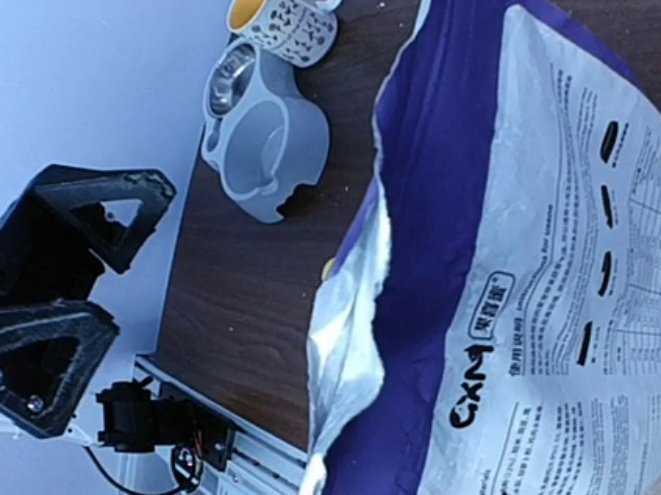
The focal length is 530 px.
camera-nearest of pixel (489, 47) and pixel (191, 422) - pixel (489, 47)
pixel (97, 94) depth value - 774 millimetres
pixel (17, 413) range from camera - 186 millimetres
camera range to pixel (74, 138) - 756 millimetres
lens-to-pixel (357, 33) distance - 622 millimetres
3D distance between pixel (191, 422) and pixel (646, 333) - 598 millimetres
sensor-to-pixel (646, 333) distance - 221 millimetres
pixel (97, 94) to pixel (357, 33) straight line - 436 millimetres
